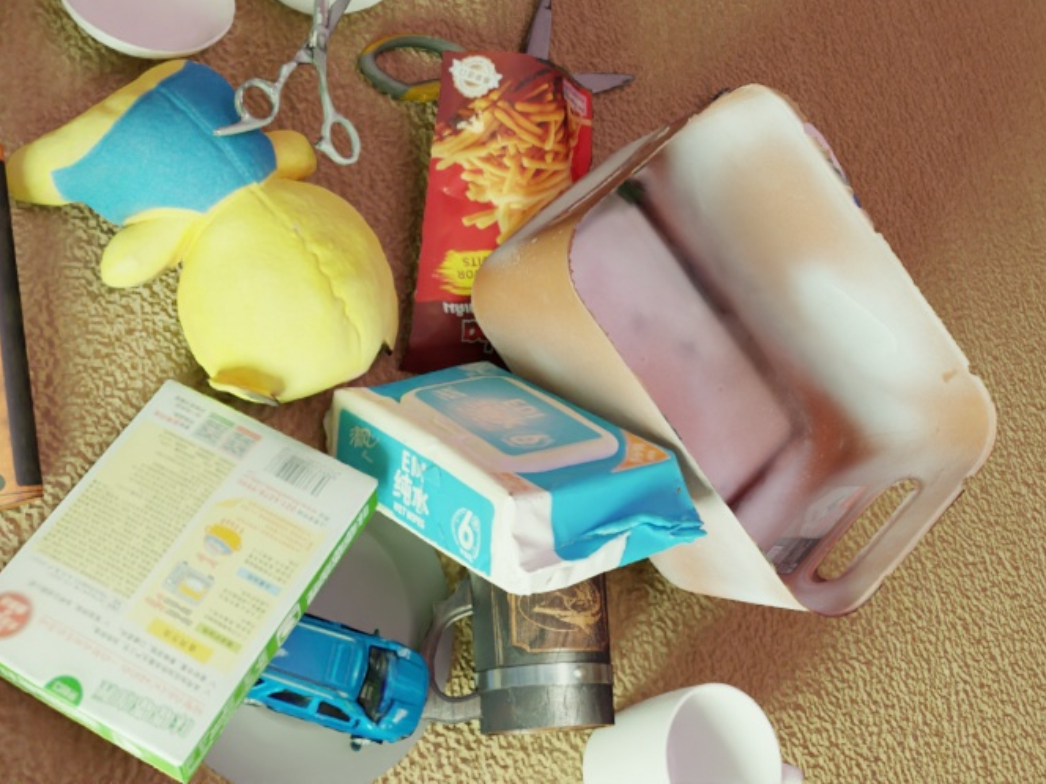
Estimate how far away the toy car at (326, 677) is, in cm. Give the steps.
Edge pixels: (272, 659), (423, 712)
Physical size ≈ 8.1 cm
Apparent size = √((423 − 272)² + (712 − 659)²) = 160 px
Focal length ≈ 1450 px
Depth = focal length × physical size ÷ apparent size = 1450 × 8.1 ÷ 160 = 73.4 cm
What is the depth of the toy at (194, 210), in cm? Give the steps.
Edge pixels: (95, 104), (371, 366)
Physical size ≈ 20.9 cm
Apparent size = √((371 − 95)² + (366 − 104)²) = 381 px
Depth = focal length × physical size ÷ apparent size = 1450 × 20.9 ÷ 381 = 79.5 cm
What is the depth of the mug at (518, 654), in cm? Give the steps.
Edge pixels: (423, 654), (610, 654)
Physical size ≈ 10.3 cm
Apparent size = 610 − 423 = 187 px
Depth = focal length × physical size ÷ apparent size = 1450 × 10.3 ÷ 187 = 79.9 cm
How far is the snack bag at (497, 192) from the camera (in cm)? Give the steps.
Edge pixels: (521, 52), (480, 360)
Physical size ≈ 19.6 cm
Apparent size = √((521 − 480)² + (360 − 52)²) = 311 px
Depth = focal length × physical size ÷ apparent size = 1450 × 19.6 ÷ 311 = 91.4 cm
